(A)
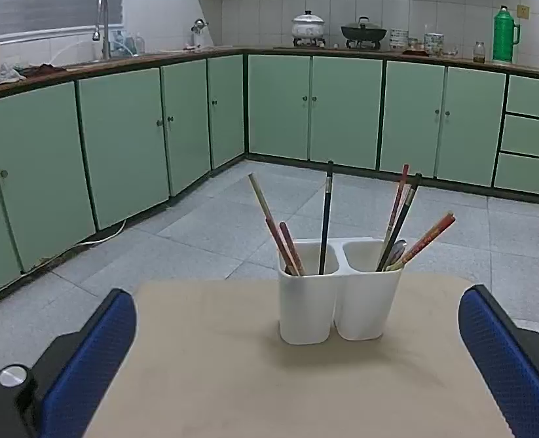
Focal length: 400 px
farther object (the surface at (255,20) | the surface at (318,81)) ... The surface at (255,20)
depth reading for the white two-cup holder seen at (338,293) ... 48 cm
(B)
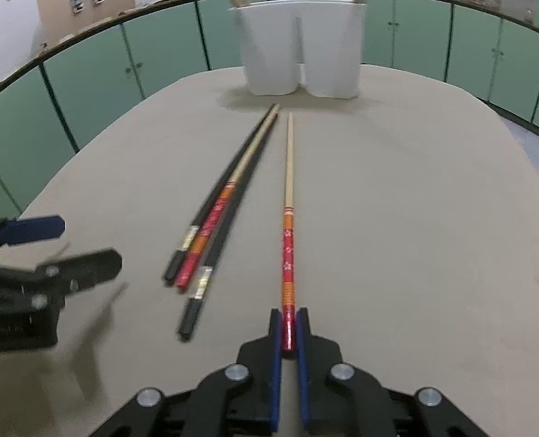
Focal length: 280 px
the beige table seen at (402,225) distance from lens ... 16 cm
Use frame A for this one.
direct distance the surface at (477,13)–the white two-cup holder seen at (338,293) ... 259 cm
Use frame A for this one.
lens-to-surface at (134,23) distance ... 225 cm
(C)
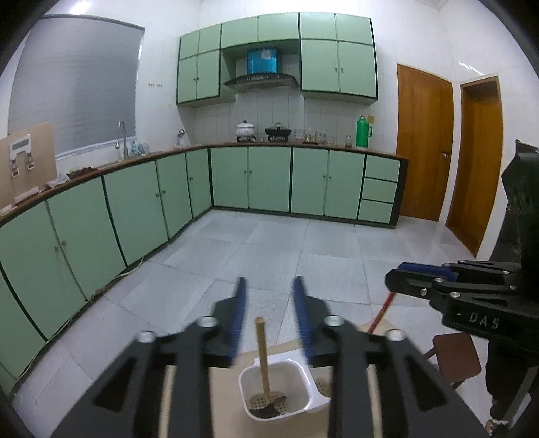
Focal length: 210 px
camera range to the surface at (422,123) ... 179 cm
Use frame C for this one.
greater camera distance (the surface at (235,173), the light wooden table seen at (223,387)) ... The surface at (235,173)
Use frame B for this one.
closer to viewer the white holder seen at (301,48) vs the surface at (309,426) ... The surface at (309,426)
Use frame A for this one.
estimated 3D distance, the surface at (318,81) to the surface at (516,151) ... 129 cm
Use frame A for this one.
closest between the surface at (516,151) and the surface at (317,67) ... The surface at (516,151)
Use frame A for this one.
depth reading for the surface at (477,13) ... 217 cm
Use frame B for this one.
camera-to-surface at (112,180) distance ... 25 cm
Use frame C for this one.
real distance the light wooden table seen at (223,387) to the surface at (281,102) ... 266 cm
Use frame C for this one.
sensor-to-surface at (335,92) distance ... 165 cm
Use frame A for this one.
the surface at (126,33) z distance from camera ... 221 cm
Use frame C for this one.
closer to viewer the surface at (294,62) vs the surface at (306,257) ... The surface at (306,257)
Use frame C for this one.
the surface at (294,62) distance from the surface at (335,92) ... 81 cm
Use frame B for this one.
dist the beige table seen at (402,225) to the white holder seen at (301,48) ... 25 cm
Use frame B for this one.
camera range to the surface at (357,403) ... 6 cm
